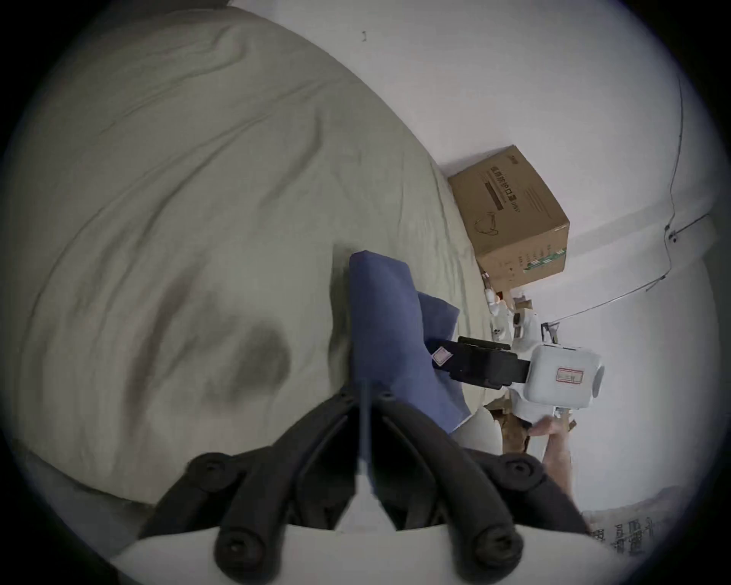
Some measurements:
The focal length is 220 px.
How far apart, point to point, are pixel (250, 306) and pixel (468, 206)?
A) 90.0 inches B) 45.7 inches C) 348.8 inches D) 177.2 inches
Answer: B
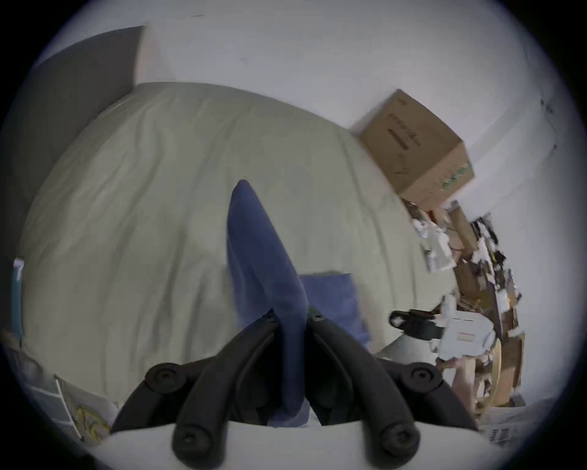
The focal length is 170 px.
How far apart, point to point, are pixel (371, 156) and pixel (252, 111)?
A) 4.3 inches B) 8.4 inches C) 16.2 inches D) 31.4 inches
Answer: D
